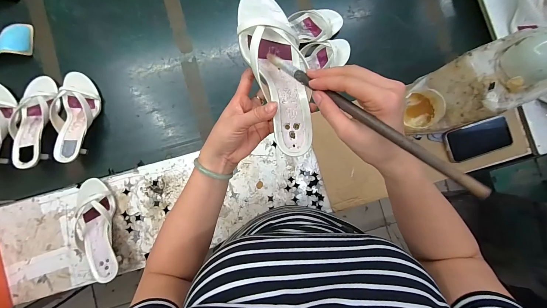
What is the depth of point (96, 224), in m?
0.520
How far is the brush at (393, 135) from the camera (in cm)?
25.5
